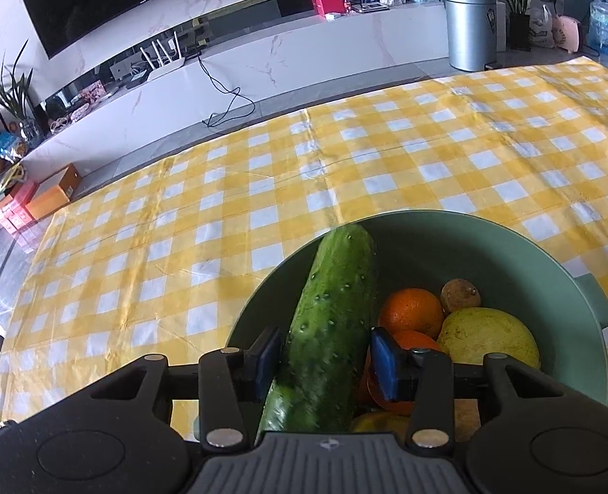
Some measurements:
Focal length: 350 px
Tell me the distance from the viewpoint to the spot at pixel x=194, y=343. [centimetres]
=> 27.8 cm or so.
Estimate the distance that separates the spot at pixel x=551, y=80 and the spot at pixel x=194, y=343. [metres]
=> Close to 0.642 m.
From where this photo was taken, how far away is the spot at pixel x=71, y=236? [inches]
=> The spot at pixel x=71, y=236 sits about 18.3 in away.
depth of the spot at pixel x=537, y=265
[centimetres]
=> Somewhere near 16.7 cm.
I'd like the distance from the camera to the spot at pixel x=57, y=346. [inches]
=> That's 12.4 in.
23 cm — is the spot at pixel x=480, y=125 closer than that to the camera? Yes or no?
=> No
